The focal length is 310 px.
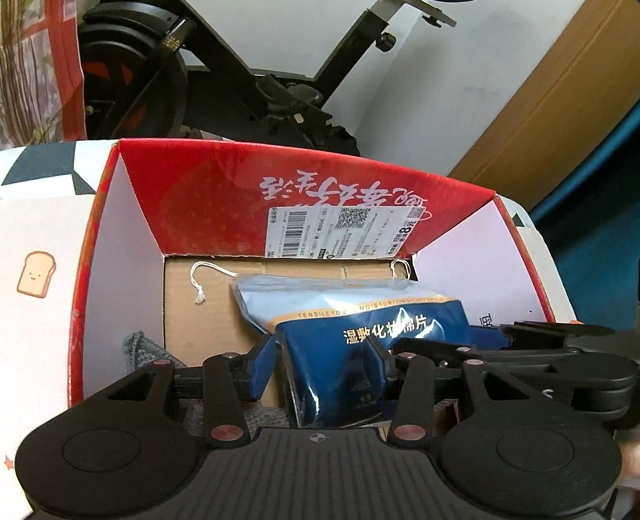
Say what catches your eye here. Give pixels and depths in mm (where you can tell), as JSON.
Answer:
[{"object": "printed tablecloth", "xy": [35, 246]}, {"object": "exercise bike", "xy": [167, 72], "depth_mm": 553}, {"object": "open red cardboard box", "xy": [200, 205], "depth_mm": 191}, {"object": "white string", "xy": [199, 291]}, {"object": "grey cloth", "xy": [138, 350], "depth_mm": 137}]

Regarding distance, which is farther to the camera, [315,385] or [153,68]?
[153,68]

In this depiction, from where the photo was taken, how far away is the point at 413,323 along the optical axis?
0.175 metres

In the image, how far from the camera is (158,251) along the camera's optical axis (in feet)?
0.701

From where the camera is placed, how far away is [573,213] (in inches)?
24.43

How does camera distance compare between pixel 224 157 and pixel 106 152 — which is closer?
pixel 224 157

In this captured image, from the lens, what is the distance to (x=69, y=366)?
0.261 ft

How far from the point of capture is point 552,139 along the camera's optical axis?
19.67 inches

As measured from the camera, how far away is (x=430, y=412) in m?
0.065

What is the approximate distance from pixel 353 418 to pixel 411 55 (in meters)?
1.037

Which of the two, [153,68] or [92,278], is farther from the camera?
[153,68]

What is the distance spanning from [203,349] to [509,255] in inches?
10.26

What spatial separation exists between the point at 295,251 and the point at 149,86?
2.085 ft

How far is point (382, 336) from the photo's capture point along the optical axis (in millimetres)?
165

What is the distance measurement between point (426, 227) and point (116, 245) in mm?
245

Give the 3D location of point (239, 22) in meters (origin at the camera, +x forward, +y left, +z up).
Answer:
(0.692, 0.236, 0.701)

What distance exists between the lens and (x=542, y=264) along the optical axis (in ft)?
1.521

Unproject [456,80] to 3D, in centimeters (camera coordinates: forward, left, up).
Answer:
(64.4, -35.1, 46.5)
